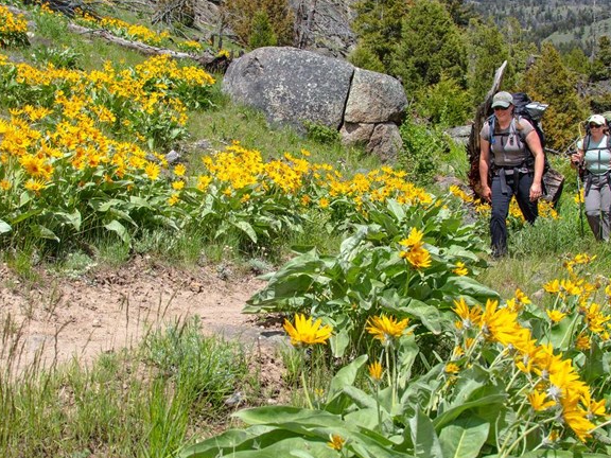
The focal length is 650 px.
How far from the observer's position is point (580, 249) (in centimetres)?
738

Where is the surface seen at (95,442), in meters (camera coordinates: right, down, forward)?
(-0.72, 0.73, 2.26)

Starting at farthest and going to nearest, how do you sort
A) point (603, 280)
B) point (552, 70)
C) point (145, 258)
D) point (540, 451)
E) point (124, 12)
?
point (552, 70) > point (124, 12) > point (145, 258) > point (603, 280) > point (540, 451)

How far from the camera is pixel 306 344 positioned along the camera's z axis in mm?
2188

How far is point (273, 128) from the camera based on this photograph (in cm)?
1102

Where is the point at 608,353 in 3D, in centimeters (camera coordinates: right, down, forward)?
(122, 50, 269)

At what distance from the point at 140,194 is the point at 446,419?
366 cm

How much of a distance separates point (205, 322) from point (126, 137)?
3.86 m

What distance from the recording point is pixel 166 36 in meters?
14.9

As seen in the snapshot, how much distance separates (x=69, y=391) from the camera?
8.29 feet

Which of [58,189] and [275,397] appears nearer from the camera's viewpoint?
[275,397]

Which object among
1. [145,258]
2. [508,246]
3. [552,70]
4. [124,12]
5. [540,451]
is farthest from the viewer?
[552,70]

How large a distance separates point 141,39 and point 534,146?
9.27 meters

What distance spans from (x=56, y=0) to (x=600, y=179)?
1318cm

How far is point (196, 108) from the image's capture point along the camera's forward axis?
10170 mm

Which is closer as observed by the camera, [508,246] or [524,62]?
[508,246]

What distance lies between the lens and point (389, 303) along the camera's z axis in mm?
3167

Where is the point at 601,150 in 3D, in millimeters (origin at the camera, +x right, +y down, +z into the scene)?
(3584, -968, 7867)

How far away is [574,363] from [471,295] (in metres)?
0.87

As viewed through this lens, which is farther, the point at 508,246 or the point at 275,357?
the point at 508,246

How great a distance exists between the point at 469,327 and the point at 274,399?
1.18 meters

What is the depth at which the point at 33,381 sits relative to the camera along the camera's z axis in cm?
244

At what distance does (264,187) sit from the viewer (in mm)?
5478
